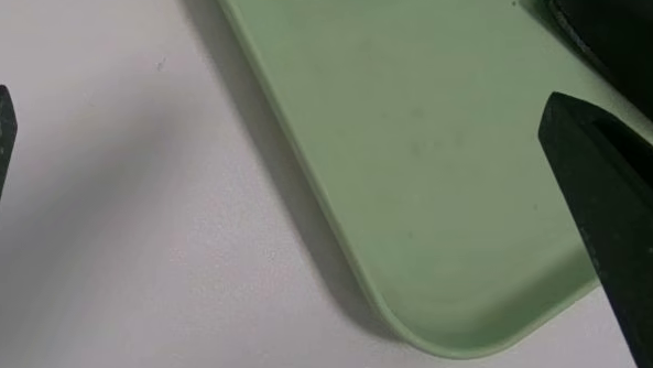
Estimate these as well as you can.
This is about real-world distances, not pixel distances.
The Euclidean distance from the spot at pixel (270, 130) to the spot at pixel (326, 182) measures twenty-two millimetres.
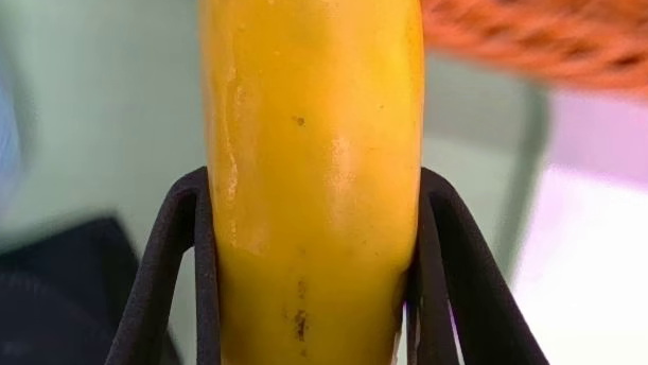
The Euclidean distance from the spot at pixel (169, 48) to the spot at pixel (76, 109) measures forty-five millimetres.
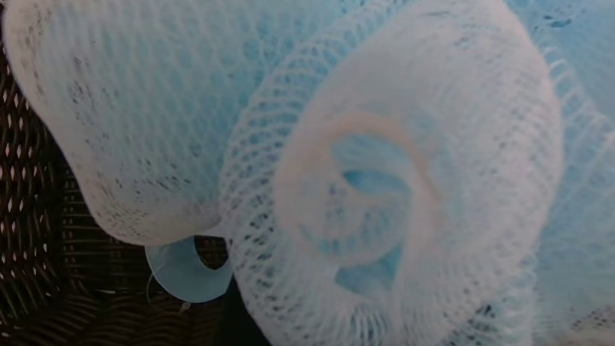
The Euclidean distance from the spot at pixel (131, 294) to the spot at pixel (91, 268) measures twenty-two millimetres.
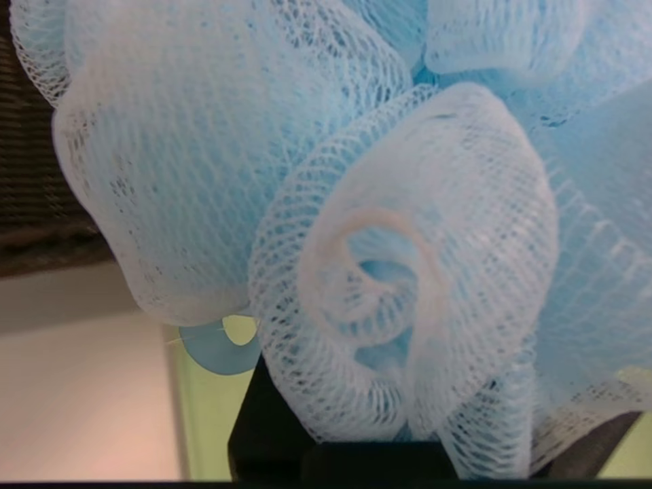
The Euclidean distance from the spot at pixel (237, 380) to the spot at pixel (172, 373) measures thirty-seven millimetres.
